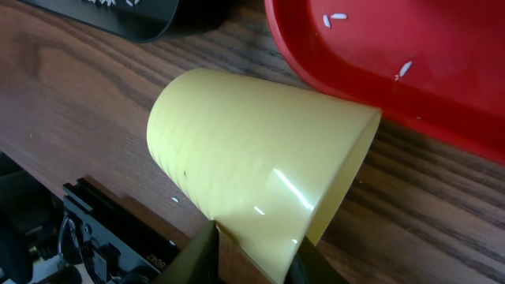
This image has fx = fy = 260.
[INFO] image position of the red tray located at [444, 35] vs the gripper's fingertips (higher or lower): higher
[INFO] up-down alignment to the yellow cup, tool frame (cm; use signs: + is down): -4
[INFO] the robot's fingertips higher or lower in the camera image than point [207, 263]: higher
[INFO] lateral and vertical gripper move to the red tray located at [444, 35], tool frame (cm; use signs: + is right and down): (7, -7)
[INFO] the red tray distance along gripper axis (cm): 3
